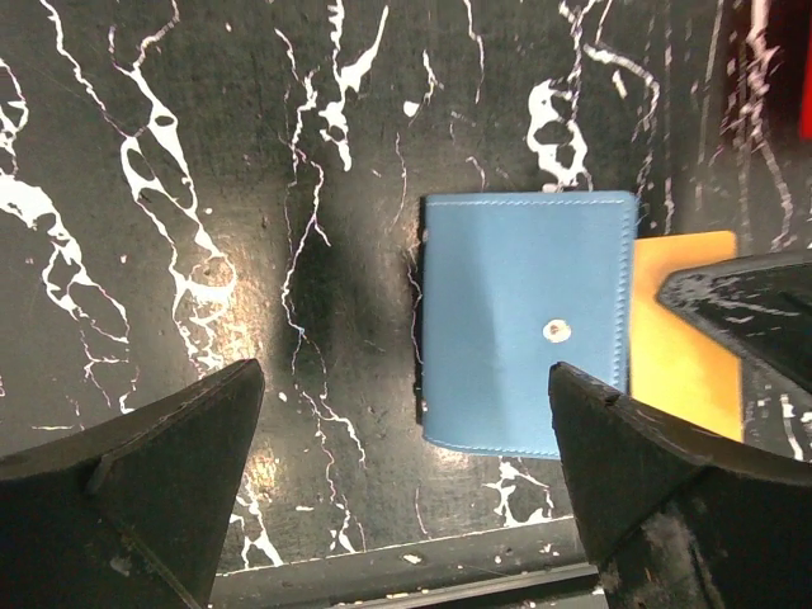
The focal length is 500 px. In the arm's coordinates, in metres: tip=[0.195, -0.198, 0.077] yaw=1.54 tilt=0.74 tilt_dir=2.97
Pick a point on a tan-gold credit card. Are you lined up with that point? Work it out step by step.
Tan-gold credit card: pixel (687, 374)
Spot straight below the gripper: (382, 332)
Gap right in the picture ≈ 0.101 m
Gap up in the picture ≈ -0.005 m
Picture right, in the arm's axes = (cos(yaw), sin(yaw)) = (cos(1.54), sin(1.54)) = (0.031, 1.000)
Picture up, in the arm's axes = (-sin(yaw), cos(yaw)) = (-1.000, 0.031)
Move = gap right × picture right + gap up × picture up = 0.101 × (0.031, 1.000) + (-0.005) × (-1.000, 0.031) = (0.008, 0.101) m
Goal = tip + move = (0.195, -0.198) + (0.008, 0.101) = (0.203, -0.097) m
Length of the move = √(0.008² + 0.101²) = 0.101 m
Lined up (within 0.02 m)? 0.101 ≥ 0.02, so no
